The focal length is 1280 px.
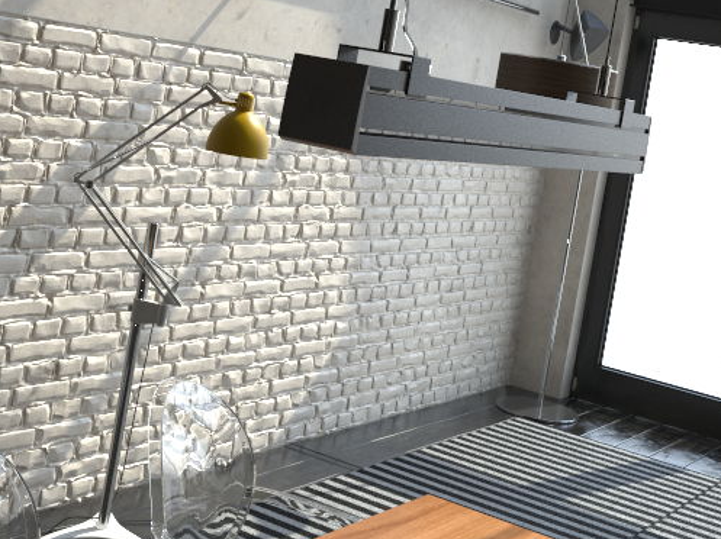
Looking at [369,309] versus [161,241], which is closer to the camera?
[161,241]

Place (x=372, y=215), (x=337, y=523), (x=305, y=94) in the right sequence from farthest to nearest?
(x=372, y=215) > (x=337, y=523) > (x=305, y=94)

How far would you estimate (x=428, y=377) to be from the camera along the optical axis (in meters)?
7.07

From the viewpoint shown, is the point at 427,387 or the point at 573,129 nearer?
the point at 573,129

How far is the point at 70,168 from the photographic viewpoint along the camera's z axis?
4490 mm

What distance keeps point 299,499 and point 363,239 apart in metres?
3.02

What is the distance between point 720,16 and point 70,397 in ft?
14.3

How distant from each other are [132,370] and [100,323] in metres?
0.62

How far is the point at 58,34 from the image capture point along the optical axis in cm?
428

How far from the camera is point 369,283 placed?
6320mm

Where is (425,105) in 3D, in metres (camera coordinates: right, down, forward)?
(0.09, -0.23, 1.79)

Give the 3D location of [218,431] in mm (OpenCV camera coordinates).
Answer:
(-336, 378, 3171)

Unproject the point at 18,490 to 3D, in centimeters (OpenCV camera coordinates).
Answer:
(-66, 42, 263)

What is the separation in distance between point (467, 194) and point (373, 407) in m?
1.26

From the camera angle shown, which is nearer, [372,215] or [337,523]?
[337,523]

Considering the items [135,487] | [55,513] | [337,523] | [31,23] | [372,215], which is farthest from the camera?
[372,215]

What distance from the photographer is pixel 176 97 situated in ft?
15.9

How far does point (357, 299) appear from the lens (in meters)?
6.26

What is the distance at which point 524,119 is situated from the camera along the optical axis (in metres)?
2.06

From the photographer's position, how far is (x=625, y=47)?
24.8ft

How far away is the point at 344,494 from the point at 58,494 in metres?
1.19

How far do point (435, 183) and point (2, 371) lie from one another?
2829mm

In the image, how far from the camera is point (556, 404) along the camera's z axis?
7.57 m
